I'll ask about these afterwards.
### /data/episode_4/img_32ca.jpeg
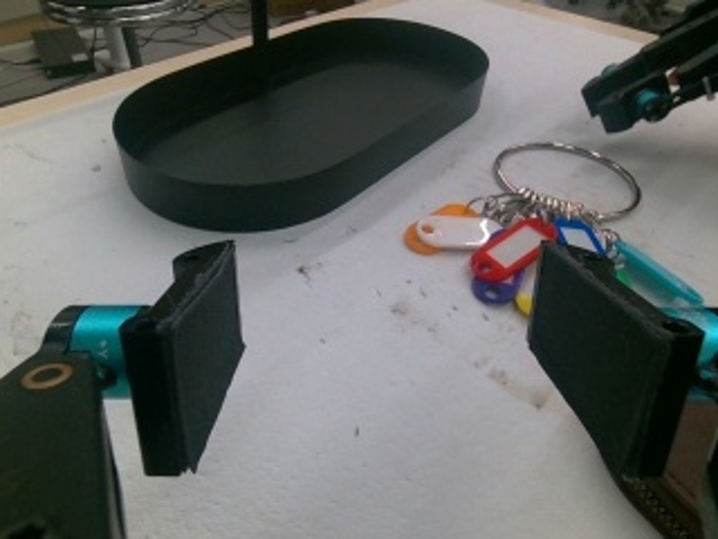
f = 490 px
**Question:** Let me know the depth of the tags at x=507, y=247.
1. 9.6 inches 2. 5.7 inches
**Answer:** 1

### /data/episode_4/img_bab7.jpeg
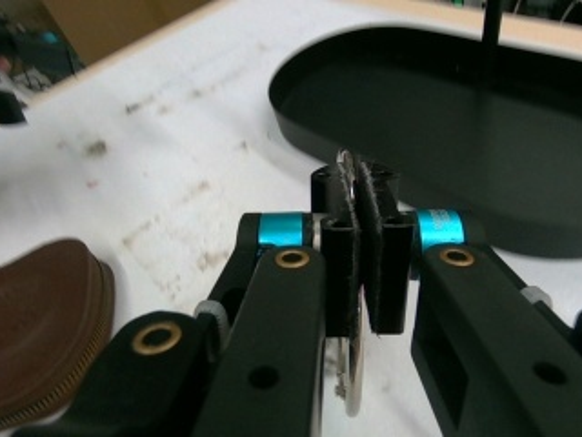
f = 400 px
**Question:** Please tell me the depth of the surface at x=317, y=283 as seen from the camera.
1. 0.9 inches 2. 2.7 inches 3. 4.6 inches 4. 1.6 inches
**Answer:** 2

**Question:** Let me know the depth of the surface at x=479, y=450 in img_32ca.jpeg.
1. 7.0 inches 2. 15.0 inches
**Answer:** 1

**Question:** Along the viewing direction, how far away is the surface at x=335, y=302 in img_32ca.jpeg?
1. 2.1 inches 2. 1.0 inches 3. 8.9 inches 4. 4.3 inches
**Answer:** 3

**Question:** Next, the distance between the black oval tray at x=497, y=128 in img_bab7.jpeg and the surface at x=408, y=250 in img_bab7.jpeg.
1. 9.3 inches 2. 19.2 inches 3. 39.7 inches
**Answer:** 1

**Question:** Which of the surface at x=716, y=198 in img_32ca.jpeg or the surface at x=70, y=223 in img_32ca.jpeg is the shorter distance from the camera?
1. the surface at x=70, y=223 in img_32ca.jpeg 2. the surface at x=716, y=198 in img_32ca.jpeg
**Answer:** 1

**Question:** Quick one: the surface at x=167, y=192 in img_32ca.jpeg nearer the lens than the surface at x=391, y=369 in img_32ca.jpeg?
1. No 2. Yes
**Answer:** 1

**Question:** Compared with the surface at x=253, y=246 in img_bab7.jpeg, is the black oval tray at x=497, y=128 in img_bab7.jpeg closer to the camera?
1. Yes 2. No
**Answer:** 2

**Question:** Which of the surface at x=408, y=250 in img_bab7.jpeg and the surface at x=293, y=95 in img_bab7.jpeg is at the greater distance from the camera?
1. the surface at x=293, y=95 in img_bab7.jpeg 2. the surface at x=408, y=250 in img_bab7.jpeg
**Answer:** 1

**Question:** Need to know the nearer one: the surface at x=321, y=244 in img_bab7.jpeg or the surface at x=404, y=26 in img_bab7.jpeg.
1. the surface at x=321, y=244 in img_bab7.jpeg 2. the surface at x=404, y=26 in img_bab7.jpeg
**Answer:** 1

